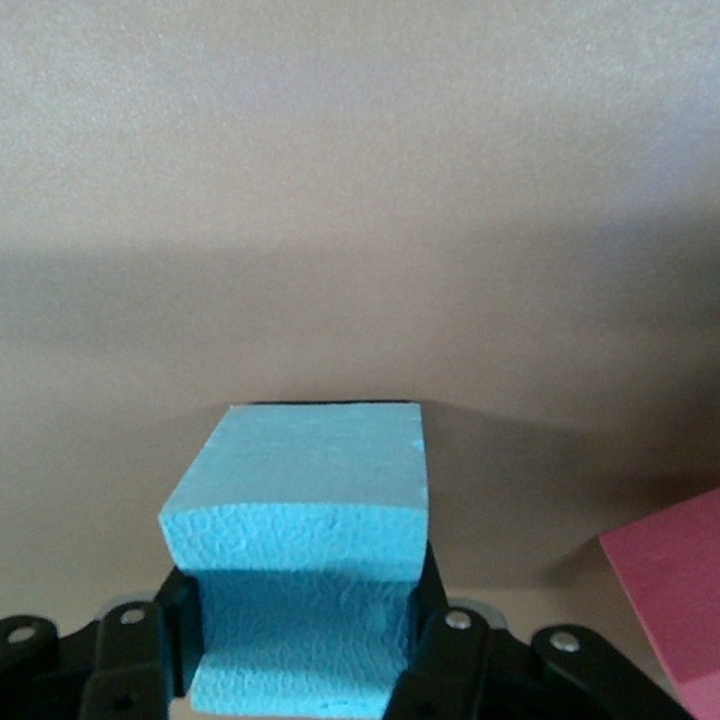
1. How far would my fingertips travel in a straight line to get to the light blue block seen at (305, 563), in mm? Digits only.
43
